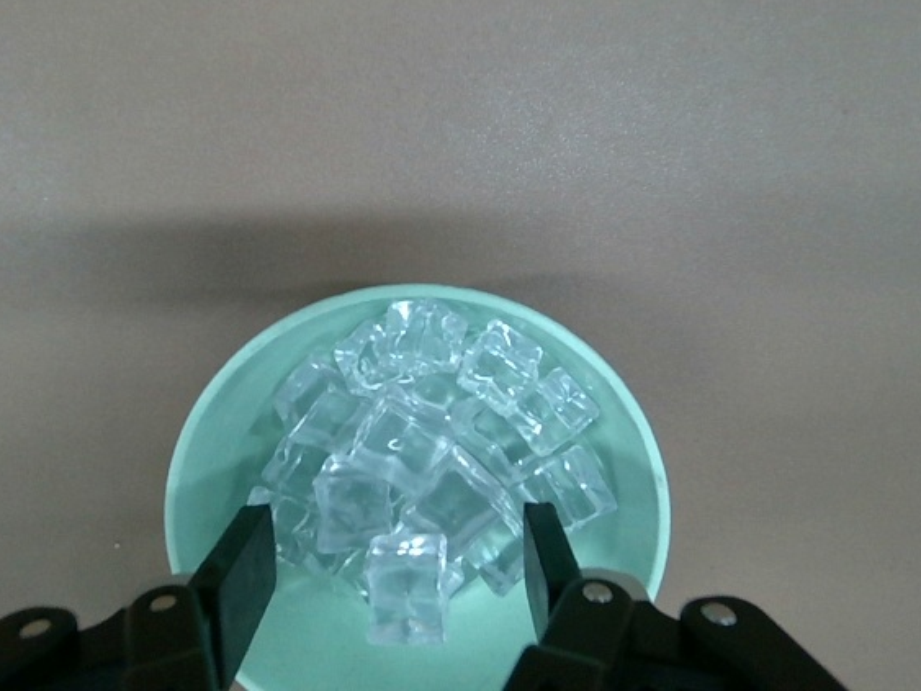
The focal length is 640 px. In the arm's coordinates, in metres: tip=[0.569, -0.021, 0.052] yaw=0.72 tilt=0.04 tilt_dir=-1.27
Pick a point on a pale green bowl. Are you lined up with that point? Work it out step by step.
Pale green bowl: pixel (309, 645)
Where the gripper would land: (403, 484)
Error right in the image ≈ -0.029 m
Error up in the image ≈ -0.047 m
Image right, in the arm's axes = (cos(yaw), sin(yaw)) = (cos(0.72), sin(0.72)) = (0.752, 0.659)
Image up, in the arm's axes = (-sin(yaw), cos(yaw)) = (-0.659, 0.752)
Move = error right · image right + error up · image up = -0.029 · (0.752, 0.659) + (-0.047) · (-0.659, 0.752) = (0.009, -0.054) m
New position = tip + move = (0.569, -0.021) + (0.009, -0.054) = (0.578, -0.075) m
Length of the move = √(0.009² + (-0.054)²) = 0.055 m
Lined up (within 0.02 m)? 0.055 ≥ 0.02, so no
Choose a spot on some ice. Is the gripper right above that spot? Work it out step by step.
Ice: pixel (404, 572)
Where the gripper would land: (403, 484)
Error right in the image ≈ 0.000 m
Error up in the image ≈ -0.025 m
Image right, in the arm's axes = (cos(yaw), sin(yaw)) = (cos(0.72), sin(0.72)) = (0.752, 0.659)
Image up, in the arm's axes = (-sin(yaw), cos(yaw)) = (-0.659, 0.752)
Move = error right · image right + error up · image up = 0.000 · (0.752, 0.659) + (-0.025) · (-0.659, 0.752) = (0.016, -0.019) m
New position = tip + move = (0.569, -0.021) + (0.016, -0.019) = (0.585, -0.040) m
Length of the move = √(0.016² + (-0.019)²) = 0.025 m
Lined up (within 0.02 m)? 0.025 ≥ 0.02, so no
